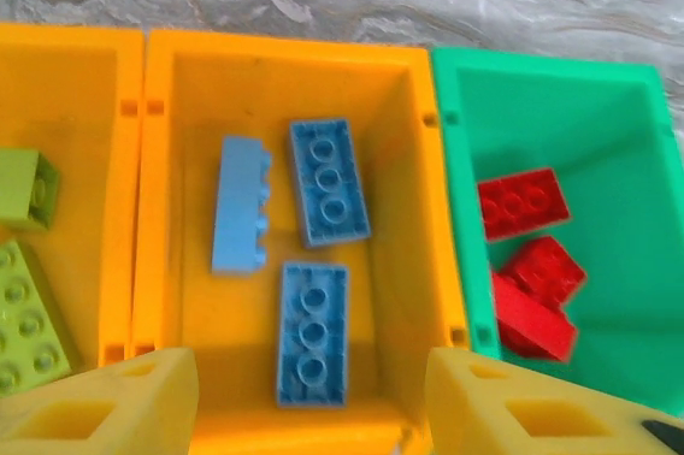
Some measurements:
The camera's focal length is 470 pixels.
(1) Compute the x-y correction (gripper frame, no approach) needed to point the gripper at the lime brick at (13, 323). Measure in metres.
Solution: Aligning the claw with the lime brick at (13, 323) in the tool frame takes 0.126 m to the left and 0.063 m down.
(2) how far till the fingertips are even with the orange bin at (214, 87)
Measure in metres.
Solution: About 0.143 m along the axis.
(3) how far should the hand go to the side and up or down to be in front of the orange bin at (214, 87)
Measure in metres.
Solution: About 0.043 m to the left and 0.025 m up.
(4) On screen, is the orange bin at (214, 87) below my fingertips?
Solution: No.
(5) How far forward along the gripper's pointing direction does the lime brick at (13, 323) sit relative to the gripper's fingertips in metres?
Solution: 0.087 m from the fingertips.
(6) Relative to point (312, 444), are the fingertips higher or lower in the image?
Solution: The fingertips are higher in the image.
